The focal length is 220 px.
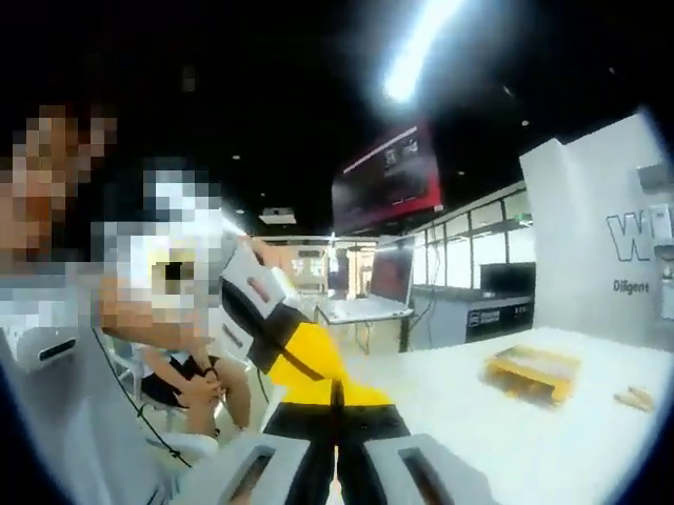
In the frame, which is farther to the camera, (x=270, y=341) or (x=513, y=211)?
(x=513, y=211)

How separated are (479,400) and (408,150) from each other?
73.2 centimetres

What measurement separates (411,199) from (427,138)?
8.37 inches

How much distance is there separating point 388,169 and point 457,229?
449.8cm

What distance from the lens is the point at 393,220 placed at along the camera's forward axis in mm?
749

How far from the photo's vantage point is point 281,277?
0.172m

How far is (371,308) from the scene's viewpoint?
766mm

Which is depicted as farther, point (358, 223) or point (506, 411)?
point (358, 223)

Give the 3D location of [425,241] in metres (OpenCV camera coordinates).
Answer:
(2.208, -0.813, 5.314)

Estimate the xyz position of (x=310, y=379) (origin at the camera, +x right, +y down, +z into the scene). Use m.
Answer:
(-0.020, 0.076, 0.147)

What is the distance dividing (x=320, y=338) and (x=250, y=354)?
6.2 cm

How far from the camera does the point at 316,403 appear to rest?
87 mm

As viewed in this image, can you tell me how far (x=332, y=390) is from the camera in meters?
0.100

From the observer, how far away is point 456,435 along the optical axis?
0.242 metres

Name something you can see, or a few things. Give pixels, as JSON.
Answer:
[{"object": "table", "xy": [506, 442]}, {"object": "orange-yellow box", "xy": [533, 374]}, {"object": "white booth wall", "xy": [611, 241]}, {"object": "laptop", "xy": [363, 300]}, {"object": "person", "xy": [189, 383]}]

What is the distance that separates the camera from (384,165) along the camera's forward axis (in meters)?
0.748

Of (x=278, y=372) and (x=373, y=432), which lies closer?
(x=373, y=432)

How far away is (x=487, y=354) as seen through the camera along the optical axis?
553 mm
